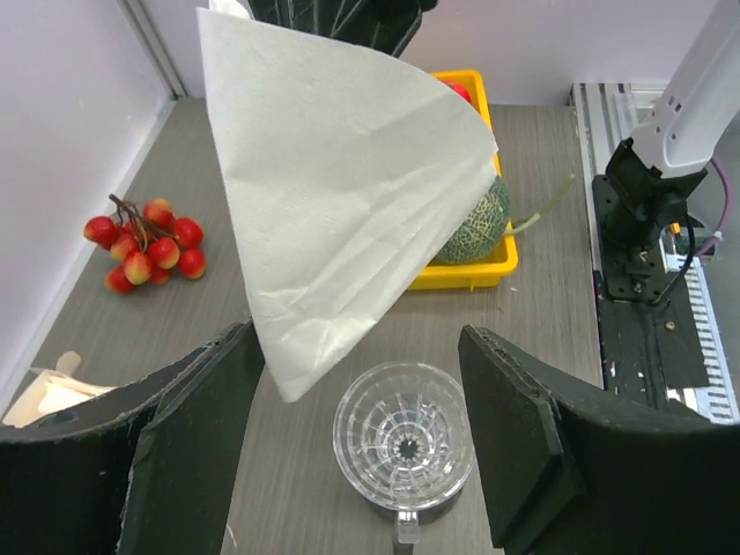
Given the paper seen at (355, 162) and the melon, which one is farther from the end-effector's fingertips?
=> melon
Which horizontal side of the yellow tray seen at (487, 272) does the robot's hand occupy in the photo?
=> left
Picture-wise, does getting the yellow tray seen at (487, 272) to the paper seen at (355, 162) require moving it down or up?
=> up
